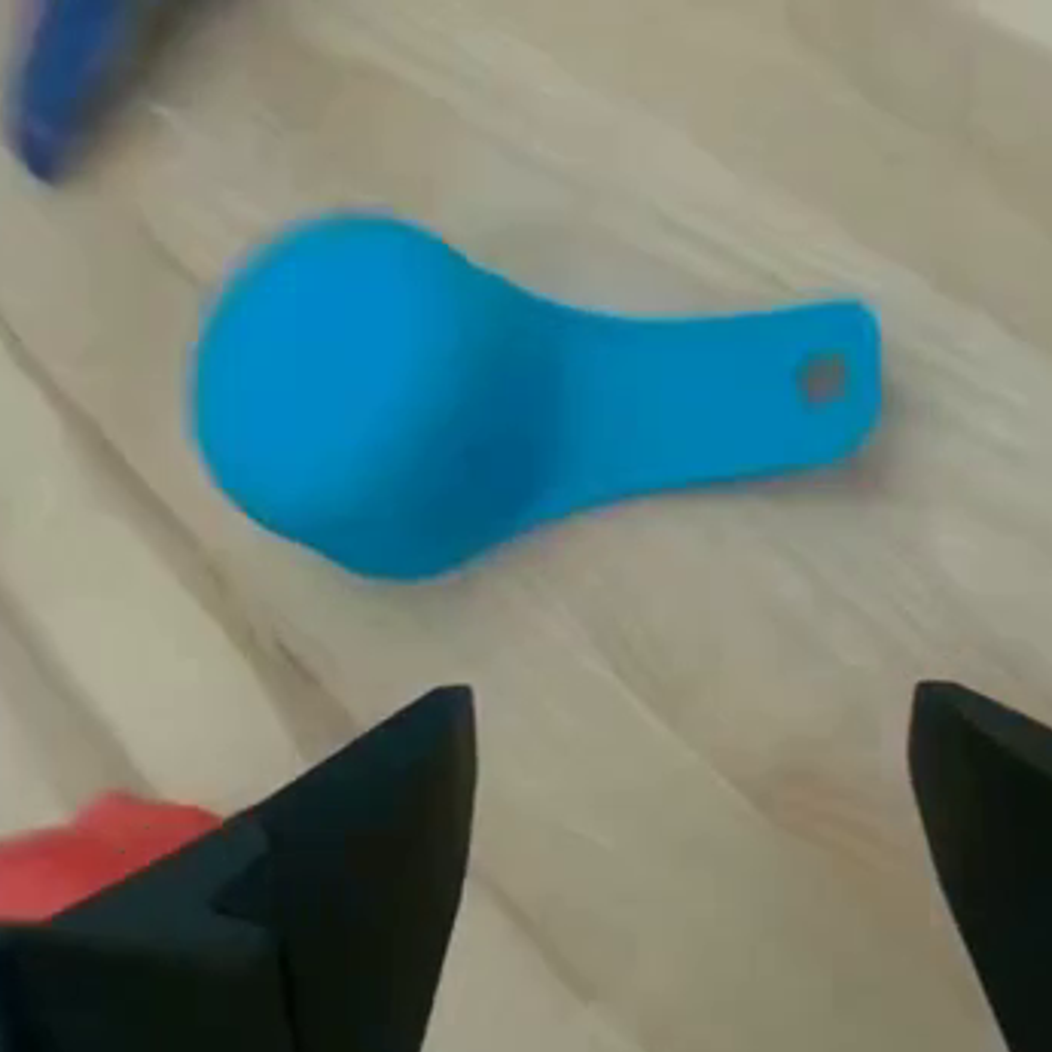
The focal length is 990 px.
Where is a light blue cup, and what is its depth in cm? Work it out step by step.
Location: (498, 413)
Endpoints: (193, 364), (799, 472)
Size in the image = √((799 - 193)² + (472 - 364)²) = 616 px
Actual size ≈ 11.6 cm
Depth = focal length × actual size / size in the image = 990 × 11.6 / 616 = 18.6 cm
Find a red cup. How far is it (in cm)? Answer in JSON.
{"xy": [71, 855], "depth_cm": 18.9}
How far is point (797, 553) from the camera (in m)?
0.18
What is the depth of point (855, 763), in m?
0.17
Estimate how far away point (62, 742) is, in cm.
23.9
